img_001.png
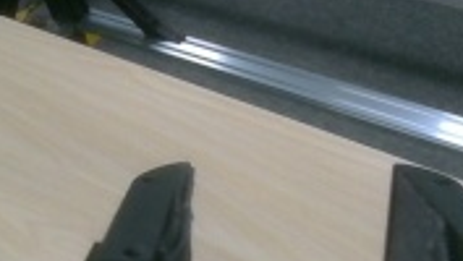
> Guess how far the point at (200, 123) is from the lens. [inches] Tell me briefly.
17.4 inches.
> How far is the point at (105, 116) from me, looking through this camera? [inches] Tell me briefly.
It's roughly 18.1 inches from the lens.
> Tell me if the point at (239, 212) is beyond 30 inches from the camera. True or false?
false
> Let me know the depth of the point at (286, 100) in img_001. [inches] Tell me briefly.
Estimated at 53.7 inches.
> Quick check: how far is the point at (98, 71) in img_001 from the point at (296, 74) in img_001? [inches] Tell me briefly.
About 36.4 inches, straight-line.
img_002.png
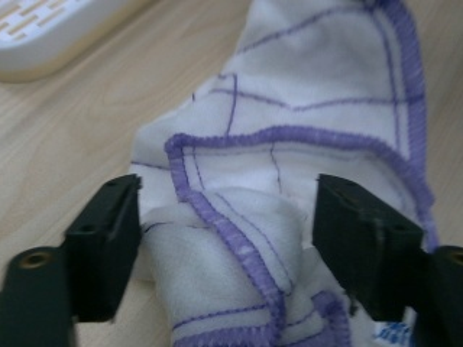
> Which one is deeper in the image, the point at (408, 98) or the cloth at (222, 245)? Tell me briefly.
I think the point at (408, 98).
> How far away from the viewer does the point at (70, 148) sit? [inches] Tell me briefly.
It's roughly 6.2 inches from the lens.
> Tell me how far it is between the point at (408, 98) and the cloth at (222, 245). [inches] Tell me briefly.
Close to 5.2 inches.
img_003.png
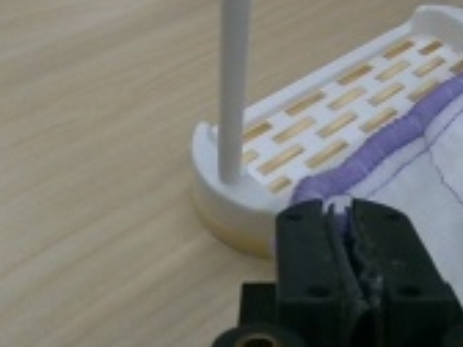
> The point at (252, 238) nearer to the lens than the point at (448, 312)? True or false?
false
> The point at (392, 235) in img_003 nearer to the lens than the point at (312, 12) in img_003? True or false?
true
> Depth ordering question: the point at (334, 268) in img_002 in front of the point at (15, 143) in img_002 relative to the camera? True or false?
true
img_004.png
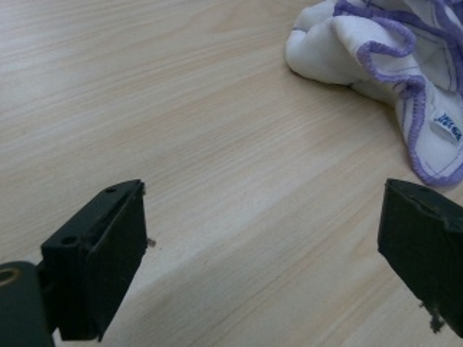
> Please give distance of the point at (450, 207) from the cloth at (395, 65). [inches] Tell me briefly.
Just about 4.7 inches.
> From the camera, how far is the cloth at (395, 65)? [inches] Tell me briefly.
Roughly 6.6 inches from the viewpoint.
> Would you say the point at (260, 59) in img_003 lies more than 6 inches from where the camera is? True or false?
true
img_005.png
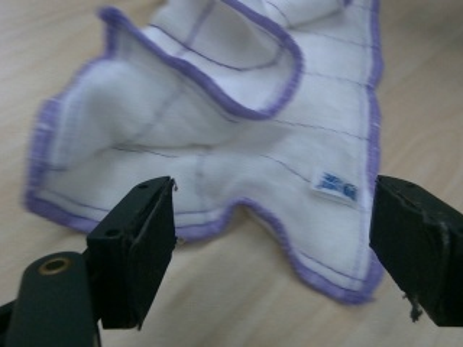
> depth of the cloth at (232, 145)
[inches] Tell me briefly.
Close to 6.6 inches.
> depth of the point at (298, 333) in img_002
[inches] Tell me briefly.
Close to 3.8 inches.
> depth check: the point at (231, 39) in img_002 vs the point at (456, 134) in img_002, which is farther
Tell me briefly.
The point at (231, 39) in img_002 is further.
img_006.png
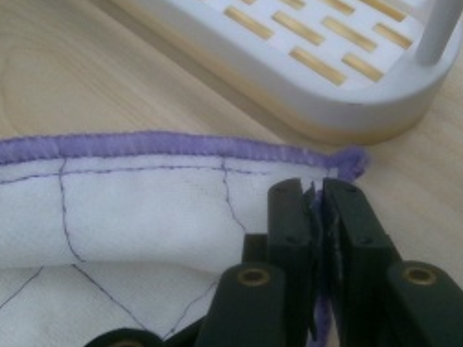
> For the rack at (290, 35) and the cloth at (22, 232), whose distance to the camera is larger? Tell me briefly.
That's the rack.
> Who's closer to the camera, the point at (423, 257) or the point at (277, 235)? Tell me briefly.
The closer one is the point at (277, 235).
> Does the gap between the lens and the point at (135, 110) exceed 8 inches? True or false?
false
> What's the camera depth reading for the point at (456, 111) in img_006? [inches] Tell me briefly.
Somewhere near 5.3 inches.
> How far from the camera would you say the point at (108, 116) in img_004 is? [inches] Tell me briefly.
It's roughly 6.8 inches from the lens.
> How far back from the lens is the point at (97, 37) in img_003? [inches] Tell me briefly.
Approximately 12.1 inches.
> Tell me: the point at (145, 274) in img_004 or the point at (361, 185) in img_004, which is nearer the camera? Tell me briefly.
The nearer one is the point at (145, 274) in img_004.
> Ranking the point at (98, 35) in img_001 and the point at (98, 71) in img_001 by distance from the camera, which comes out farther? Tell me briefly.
The point at (98, 35) in img_001 is farther.
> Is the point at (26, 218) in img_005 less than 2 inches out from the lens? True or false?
false
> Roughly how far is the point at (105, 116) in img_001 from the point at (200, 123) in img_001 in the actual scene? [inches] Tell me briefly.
Straight line: 3.1 inches.
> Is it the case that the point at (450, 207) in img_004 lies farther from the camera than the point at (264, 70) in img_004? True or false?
false
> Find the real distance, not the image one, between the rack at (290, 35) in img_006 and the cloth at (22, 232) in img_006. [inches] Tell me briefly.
Roughly 4.1 inches.
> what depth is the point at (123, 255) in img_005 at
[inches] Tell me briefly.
Depth: 2.6 inches.
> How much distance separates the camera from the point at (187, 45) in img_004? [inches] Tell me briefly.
8.6 inches from the camera.
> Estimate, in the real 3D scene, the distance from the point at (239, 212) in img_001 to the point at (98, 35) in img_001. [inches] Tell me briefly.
52.1 inches
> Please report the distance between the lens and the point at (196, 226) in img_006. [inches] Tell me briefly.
4.1 inches from the camera.
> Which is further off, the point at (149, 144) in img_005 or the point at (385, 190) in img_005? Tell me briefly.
Probably the point at (149, 144) in img_005.
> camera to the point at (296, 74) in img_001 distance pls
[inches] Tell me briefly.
Roughly 54.3 inches.
